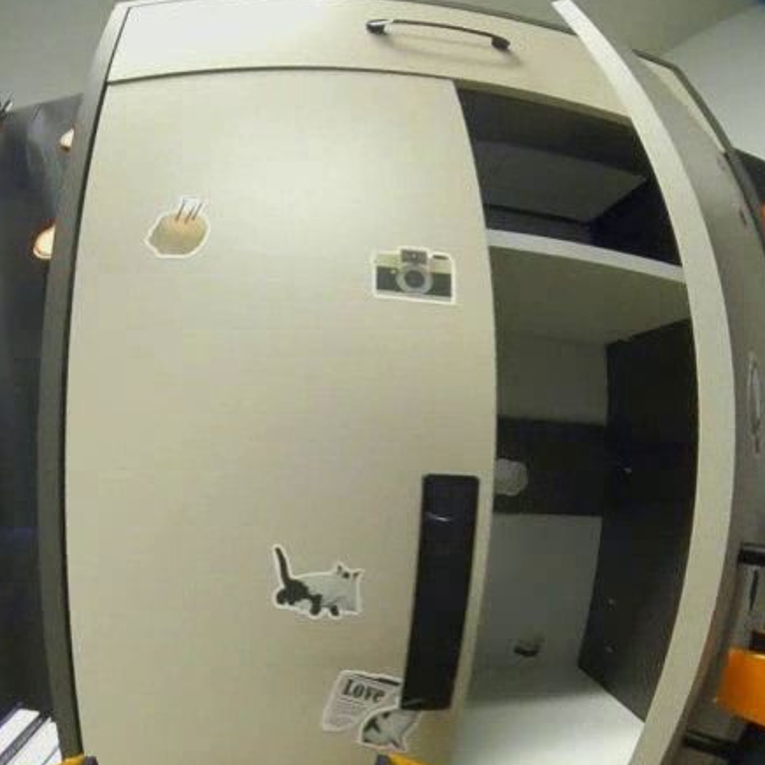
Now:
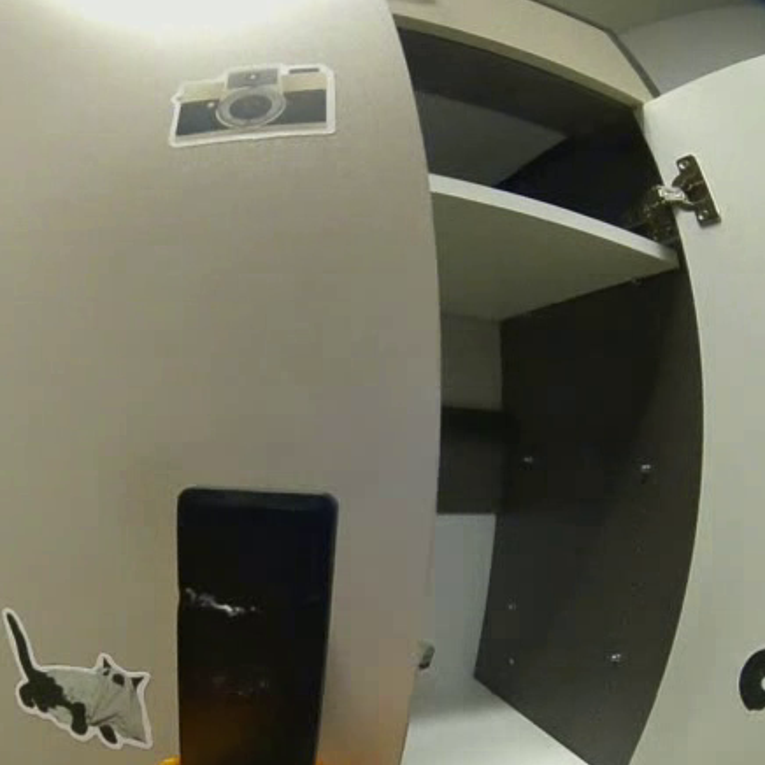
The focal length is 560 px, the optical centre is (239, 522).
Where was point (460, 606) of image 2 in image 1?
[570, 599]
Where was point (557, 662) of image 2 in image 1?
[640, 657]
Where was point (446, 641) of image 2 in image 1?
[556, 632]
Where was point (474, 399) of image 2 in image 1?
[587, 416]
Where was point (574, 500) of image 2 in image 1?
[664, 506]
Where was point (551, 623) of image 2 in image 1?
[644, 615]
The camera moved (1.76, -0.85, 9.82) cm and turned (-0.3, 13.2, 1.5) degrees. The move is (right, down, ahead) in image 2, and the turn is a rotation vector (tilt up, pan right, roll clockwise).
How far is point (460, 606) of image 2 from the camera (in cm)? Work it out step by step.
In image 1: (570, 599)
Lens distortion: too large to triangulate
Estimated depth ~ 58.0 cm
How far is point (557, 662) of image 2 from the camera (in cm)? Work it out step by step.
In image 1: (640, 657)
Lens distortion: too large to triangulate
Estimated depth ~ 44.1 cm
